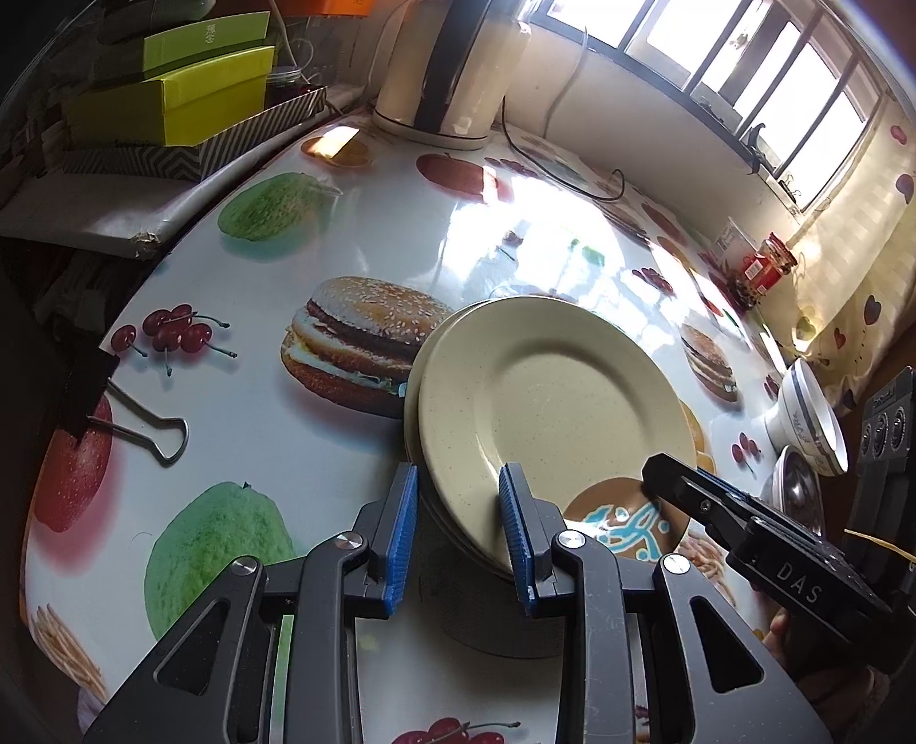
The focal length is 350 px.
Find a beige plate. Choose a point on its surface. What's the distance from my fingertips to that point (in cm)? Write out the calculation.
Where the fingertips would meet: at (454, 476), depth ≈ 13.1 cm
Beige plate: at (532, 380), depth ≈ 16.2 cm
Forward = object depth - fingertip depth = 16.2 - 13.1 = 3.1 cm
Right of the fingertips ≈ 3.7 cm
Down from the fingertips ≈ -3.7 cm
Distance = √(forward² + right² + down²) = √(3.1² + 3.7² + (-3.7)²) = 6.1 cm
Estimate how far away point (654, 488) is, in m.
0.14
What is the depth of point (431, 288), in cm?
20.3
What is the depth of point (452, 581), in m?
0.13
